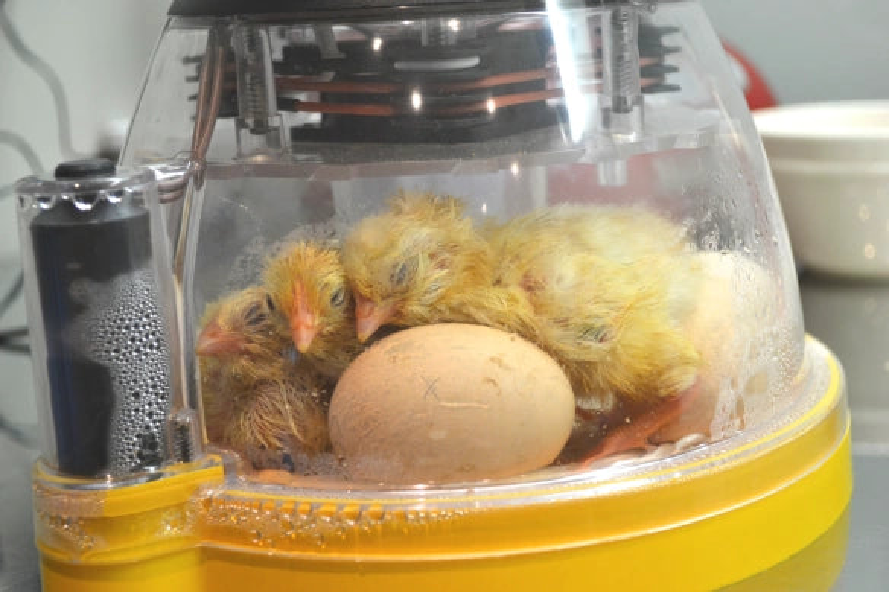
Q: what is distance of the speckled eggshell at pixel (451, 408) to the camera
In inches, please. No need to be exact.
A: It's roughly 16 in from the lens.
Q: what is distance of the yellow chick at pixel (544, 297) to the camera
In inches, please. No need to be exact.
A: It's roughly 17 in from the lens.
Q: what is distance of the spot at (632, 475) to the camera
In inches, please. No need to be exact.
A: It's roughly 17 in from the lens.
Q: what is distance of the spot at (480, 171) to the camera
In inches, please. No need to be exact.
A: It's roughly 17 in from the lens.
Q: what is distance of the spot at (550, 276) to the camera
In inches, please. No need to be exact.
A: It's roughly 17 in from the lens.
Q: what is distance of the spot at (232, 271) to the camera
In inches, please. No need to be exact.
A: It's roughly 18 in from the lens.
